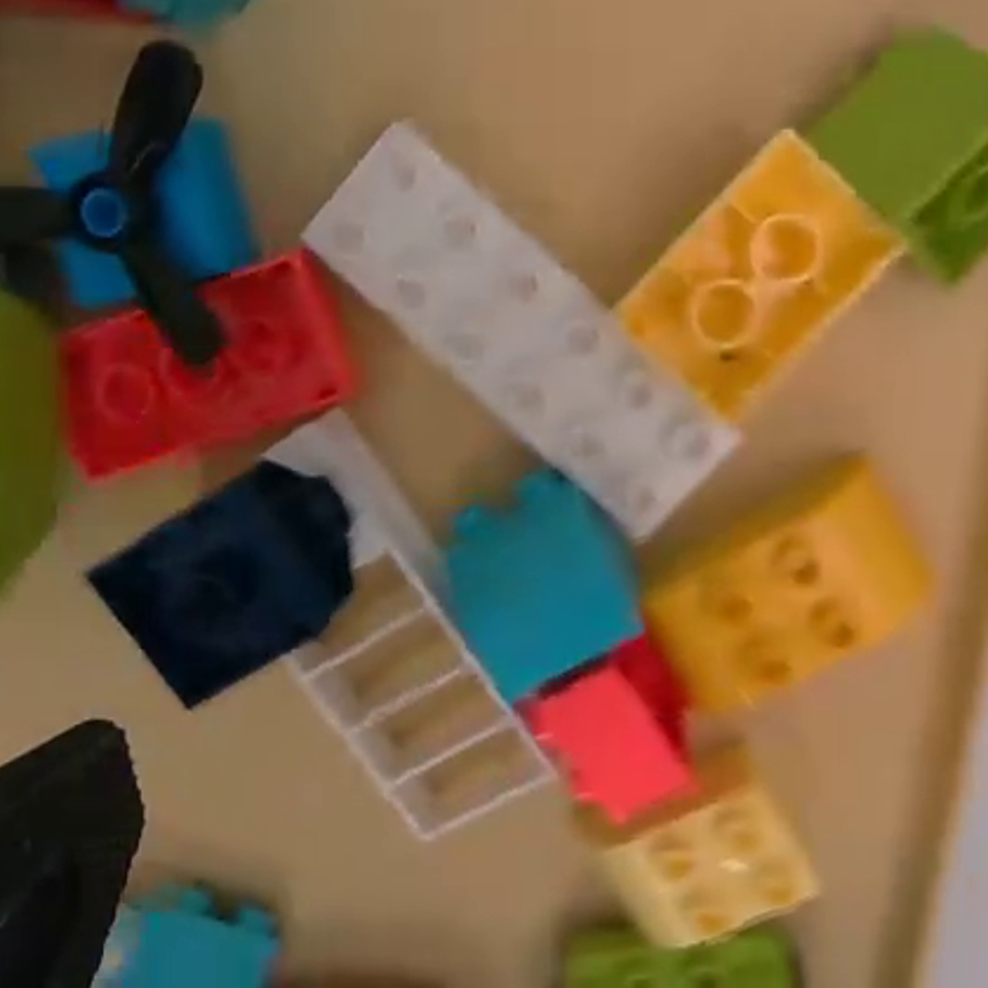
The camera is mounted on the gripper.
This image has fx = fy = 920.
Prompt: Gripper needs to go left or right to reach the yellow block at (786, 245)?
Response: right

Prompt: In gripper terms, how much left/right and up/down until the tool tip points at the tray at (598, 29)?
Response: right by 0.004 m, then up by 0.064 m

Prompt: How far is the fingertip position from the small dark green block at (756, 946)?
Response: about 0.161 m

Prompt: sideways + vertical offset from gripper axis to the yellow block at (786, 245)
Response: right by 0.041 m, then up by 0.027 m

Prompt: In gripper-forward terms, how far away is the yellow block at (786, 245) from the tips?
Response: about 0.106 m

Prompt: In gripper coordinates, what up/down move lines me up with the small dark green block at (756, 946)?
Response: down by 0.137 m

